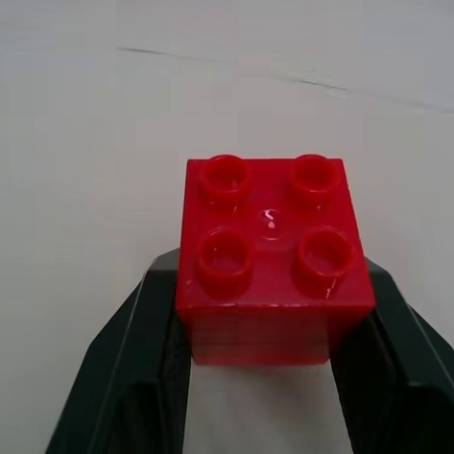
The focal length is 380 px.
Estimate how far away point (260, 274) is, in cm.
6.4
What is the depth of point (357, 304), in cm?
6.1
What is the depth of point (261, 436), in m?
0.083
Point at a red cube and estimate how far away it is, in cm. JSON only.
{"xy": [274, 285], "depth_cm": 6.3}
